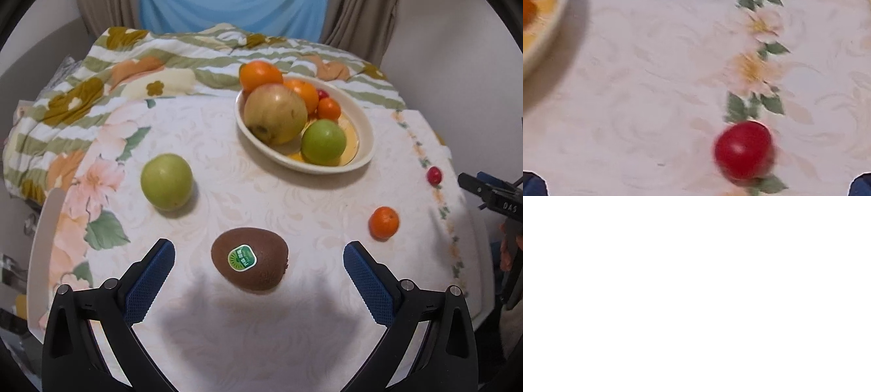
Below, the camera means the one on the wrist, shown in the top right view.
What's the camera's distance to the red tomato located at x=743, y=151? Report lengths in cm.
Estimated at 18.7 cm.
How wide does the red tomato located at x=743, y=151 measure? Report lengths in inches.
Looks like 1.3 in.
